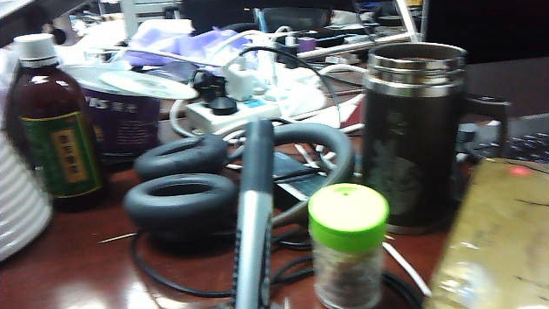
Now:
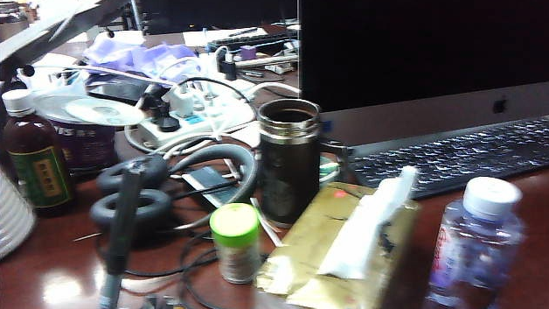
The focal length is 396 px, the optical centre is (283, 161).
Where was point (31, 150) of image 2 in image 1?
[50, 116]
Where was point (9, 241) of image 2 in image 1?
[13, 238]
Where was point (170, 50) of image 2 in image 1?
[221, 37]
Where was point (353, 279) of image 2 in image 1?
out of view
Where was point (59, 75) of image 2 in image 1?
[96, 55]
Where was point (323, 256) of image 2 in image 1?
out of view
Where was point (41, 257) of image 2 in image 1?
[53, 264]
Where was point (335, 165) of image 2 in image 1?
hidden
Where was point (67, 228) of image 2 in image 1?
[93, 227]
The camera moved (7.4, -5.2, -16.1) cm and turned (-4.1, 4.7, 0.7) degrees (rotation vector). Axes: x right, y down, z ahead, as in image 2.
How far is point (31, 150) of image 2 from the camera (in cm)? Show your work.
Same point in image 1: (50, 116)
Lens distortion: small
Without the rotation = (50, 116) rotated by (4.1, -4.7, -0.7) degrees = (0, 87)
Shift in y = 87 - 150 = -63 px
Pixels from centre = 87 - 161 = -74 px
Depth = (focal length · move down - pixels from centre · move ahead) / shift = (396 · (-5.2) - (-74) · (-16.1)) / (-63) = (-2059.2 - 1191.4) / (-63) = -3250.6 / (-63) = 51.6 cm
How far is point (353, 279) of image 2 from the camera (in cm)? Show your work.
Same point in image 1: out of view, so can't triangulate
Depth ≈ 33.1 cm
